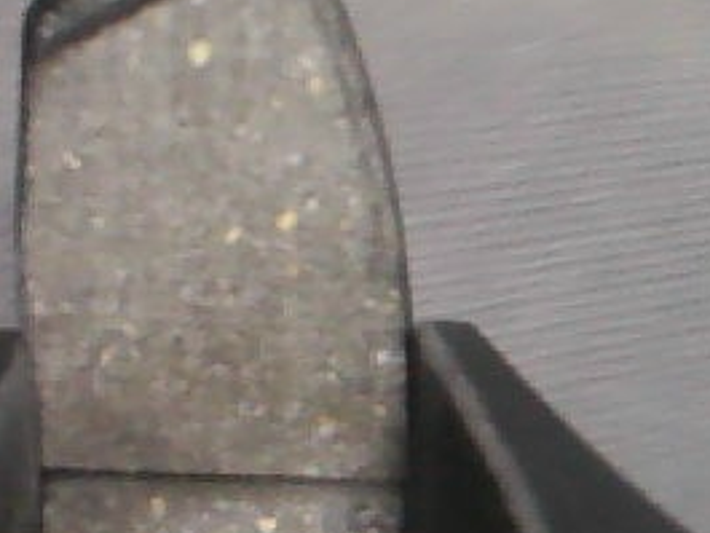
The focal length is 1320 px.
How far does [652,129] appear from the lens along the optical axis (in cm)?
25.4

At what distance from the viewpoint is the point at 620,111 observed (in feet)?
0.821

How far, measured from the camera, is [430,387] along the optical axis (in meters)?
0.110

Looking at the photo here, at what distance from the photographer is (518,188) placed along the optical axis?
0.238m

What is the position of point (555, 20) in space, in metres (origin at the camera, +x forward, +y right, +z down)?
(0.244, 0.037, -0.045)

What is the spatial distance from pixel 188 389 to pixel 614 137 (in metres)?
0.153

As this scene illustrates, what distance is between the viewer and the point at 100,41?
107mm

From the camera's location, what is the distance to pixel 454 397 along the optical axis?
0.105m

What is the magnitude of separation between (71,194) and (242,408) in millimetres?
23

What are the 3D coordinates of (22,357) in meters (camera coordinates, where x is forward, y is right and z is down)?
(0.108, -0.027, 0.008)

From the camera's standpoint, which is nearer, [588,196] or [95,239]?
[95,239]

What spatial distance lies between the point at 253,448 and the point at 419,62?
0.125m

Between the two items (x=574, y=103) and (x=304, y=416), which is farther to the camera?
(x=574, y=103)

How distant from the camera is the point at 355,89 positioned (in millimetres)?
111

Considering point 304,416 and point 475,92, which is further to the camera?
point 475,92

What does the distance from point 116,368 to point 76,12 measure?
3.0 cm

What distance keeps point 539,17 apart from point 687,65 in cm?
3.5

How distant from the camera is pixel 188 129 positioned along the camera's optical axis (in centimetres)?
10.9

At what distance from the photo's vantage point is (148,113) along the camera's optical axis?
108mm

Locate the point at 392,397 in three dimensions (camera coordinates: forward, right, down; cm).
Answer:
(11.6, 0.3, 1.1)
